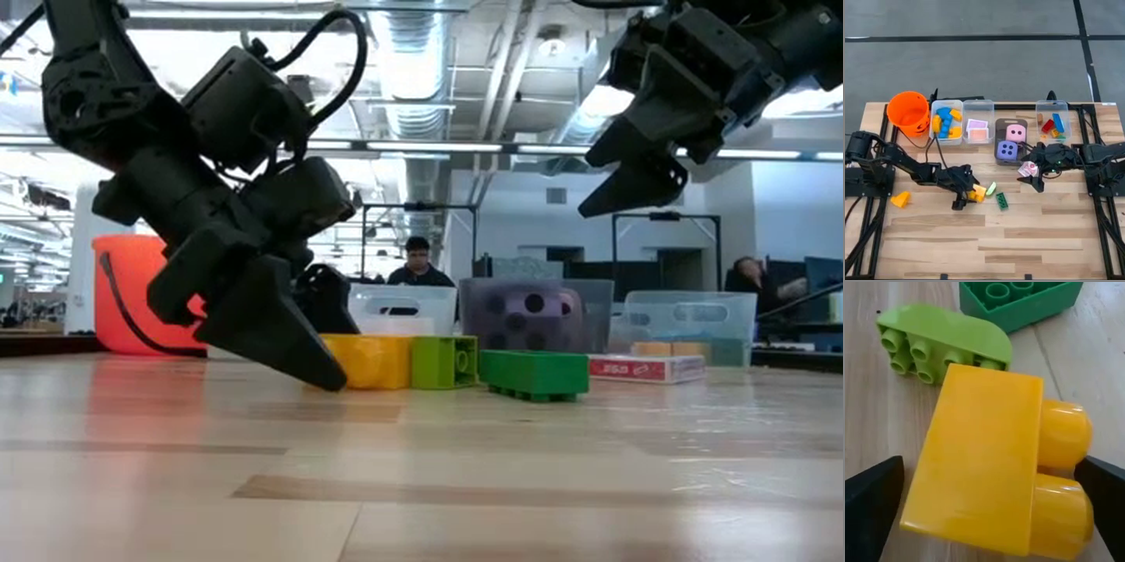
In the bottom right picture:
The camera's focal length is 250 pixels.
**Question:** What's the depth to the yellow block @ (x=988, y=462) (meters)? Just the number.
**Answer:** 0.081

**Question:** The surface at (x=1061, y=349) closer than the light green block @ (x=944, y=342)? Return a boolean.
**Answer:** False

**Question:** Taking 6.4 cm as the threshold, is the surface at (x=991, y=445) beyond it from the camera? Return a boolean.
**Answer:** True

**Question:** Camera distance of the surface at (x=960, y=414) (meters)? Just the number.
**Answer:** 0.088

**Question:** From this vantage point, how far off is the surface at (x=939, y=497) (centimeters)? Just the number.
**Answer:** 7.5

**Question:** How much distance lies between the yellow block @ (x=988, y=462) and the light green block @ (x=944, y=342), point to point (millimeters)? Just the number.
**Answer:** 57

